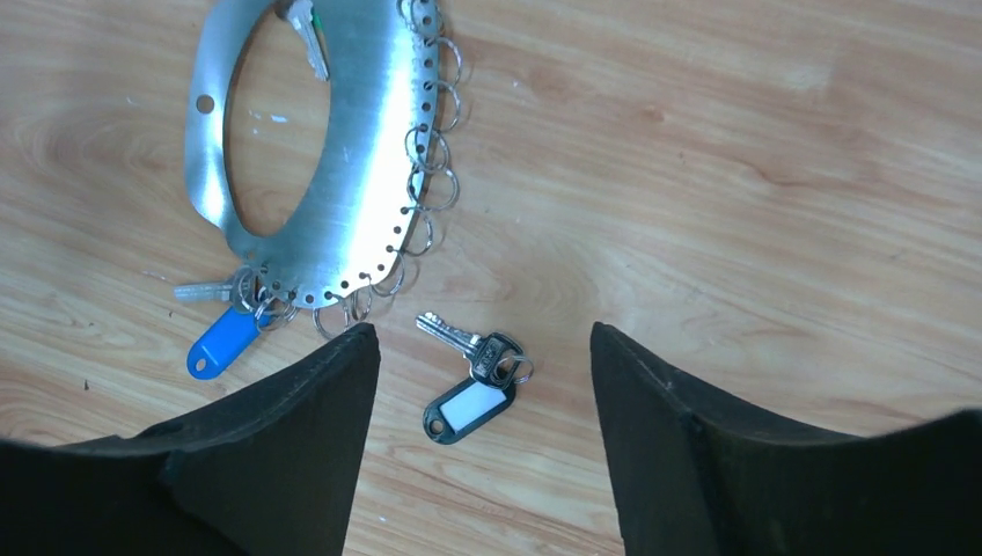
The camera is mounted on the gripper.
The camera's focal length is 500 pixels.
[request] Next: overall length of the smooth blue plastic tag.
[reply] It's about 4.0 cm long.
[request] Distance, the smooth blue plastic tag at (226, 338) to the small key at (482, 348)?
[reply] That's roughly 12.2 cm.
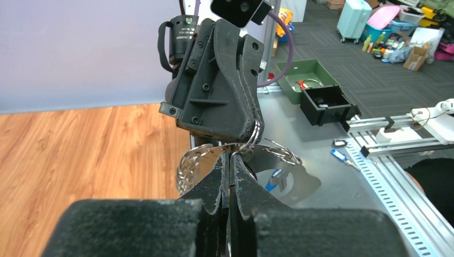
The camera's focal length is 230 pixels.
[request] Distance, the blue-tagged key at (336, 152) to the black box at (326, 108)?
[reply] That's roughly 14.1 cm.
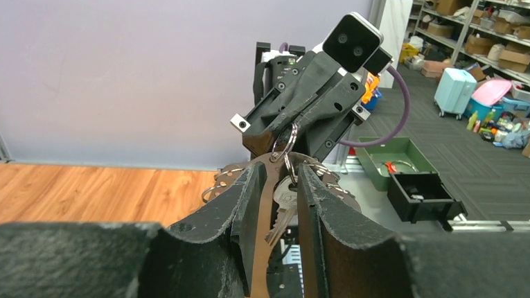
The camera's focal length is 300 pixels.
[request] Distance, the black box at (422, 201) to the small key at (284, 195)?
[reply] That's roughly 67.2 cm.
